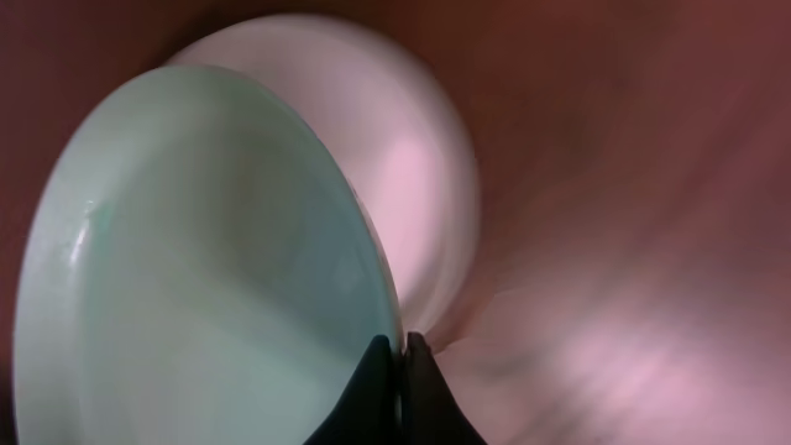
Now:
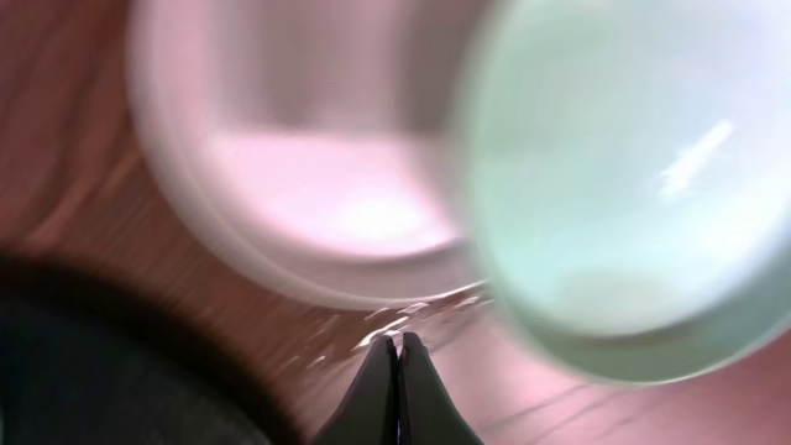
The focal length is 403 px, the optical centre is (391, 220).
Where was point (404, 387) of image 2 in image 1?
on the gripper
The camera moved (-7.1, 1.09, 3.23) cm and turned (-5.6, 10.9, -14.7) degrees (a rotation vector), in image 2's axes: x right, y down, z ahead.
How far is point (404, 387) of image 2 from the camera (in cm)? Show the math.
Same point in image 1: it moves with the camera, so can't triangulate
Estimated depth ≈ 6.9 cm
